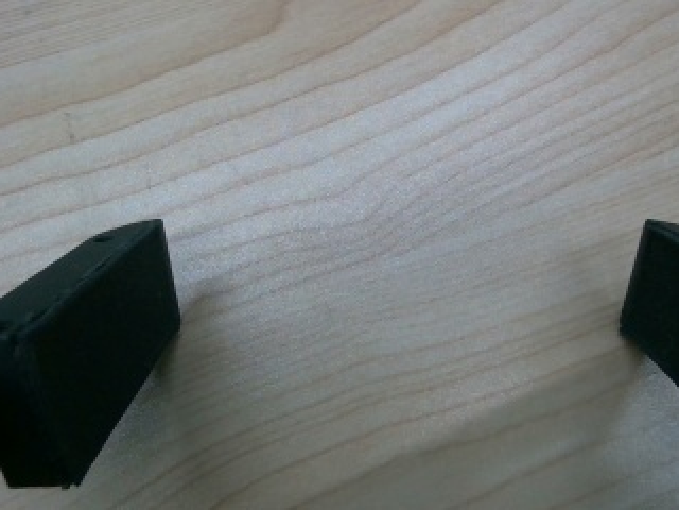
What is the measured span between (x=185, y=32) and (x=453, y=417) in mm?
119

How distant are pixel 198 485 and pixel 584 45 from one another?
14.3 cm

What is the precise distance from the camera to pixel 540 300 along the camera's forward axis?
9.8 cm

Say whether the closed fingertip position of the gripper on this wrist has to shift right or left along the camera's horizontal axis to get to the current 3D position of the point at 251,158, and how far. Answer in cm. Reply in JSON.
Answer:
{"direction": "left", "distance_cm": 3.4}

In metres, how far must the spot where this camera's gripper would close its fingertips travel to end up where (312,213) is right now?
0.019

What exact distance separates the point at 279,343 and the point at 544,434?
0.187 ft

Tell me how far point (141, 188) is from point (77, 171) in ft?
0.054

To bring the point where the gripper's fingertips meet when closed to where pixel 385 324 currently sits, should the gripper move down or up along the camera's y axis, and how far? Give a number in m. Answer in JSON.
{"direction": "down", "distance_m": 0.019}

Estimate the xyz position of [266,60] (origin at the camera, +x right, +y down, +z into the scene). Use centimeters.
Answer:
(-1.9, -5.2, 12.4)

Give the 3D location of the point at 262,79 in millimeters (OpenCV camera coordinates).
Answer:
(-20, -46, 122)

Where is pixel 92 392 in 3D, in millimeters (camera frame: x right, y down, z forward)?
(-34, 19, 65)

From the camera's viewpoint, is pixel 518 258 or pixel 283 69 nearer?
pixel 518 258

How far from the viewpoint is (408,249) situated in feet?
0.340

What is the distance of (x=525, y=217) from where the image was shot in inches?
4.14

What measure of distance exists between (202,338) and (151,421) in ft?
0.060

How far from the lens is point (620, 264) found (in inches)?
3.95

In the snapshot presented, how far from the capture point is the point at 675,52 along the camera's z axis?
0.120 metres

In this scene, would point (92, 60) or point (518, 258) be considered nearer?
point (518, 258)

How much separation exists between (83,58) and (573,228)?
13.3cm

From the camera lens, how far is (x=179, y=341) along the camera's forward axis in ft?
0.326

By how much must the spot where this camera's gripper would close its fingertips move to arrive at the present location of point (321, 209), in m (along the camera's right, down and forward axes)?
(-0.017, -0.006, 0.001)

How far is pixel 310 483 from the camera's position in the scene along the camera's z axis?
0.291ft

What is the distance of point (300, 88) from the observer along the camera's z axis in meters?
0.120

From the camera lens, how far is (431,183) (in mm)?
109
